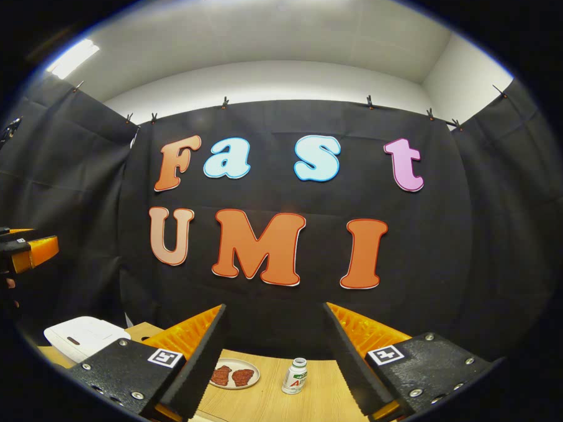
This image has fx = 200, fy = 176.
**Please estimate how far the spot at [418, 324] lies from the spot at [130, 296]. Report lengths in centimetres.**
147.9 centimetres

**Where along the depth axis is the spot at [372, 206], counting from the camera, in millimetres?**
717 millimetres

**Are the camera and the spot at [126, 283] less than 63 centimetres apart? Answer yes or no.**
no

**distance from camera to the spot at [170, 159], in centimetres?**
87.5 centimetres

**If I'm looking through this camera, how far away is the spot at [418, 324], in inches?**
23.8 inches

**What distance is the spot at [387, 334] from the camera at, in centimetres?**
7.9 centimetres

